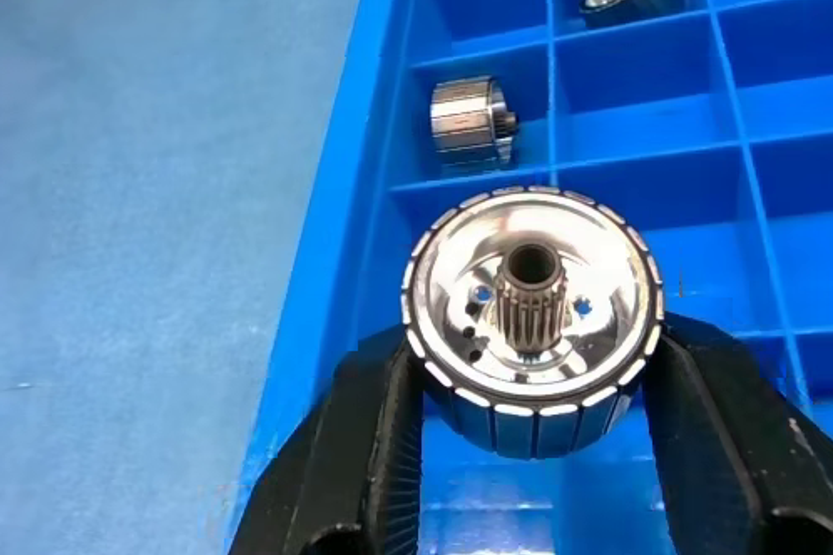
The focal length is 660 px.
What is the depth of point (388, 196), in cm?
19.4
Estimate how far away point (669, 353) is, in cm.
8.8
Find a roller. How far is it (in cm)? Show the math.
Location: (532, 320)
Edges: (495, 192), (579, 446)
Span in pixels = √((579 - 495)² + (446 - 192)²) = 268 px
Physical span ≈ 4.0 cm
Distance from the camera = focal length × physical span / span in pixels = 660 × 4.0 / 268 = 9.9 cm
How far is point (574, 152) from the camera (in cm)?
23.0
